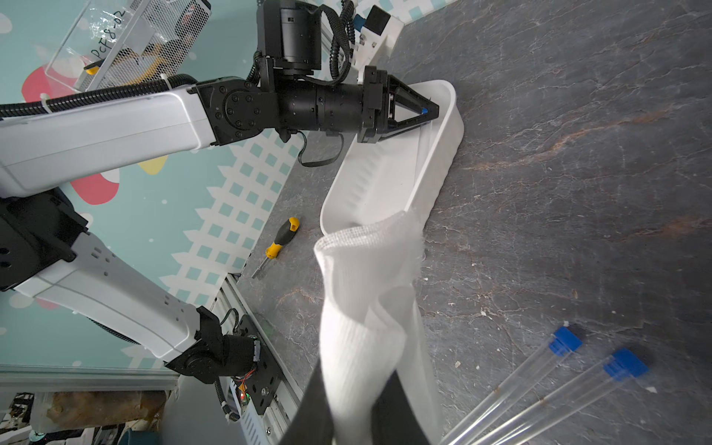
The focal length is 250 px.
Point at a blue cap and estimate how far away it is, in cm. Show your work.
Pixel: (564, 343)
Edge pixels: (554, 353), (572, 333)
Size in pixels = √((572 - 554)² + (353 - 333)²) = 27 px
True size ≈ 2.1 cm
Depth = focal length · true size / size in pixels = 250 · 2.1 / 27 = 19.4 cm
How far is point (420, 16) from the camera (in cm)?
59.1
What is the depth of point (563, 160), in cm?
26.0
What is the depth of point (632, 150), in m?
0.226
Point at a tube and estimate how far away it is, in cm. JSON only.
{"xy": [621, 366], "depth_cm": 17.9}
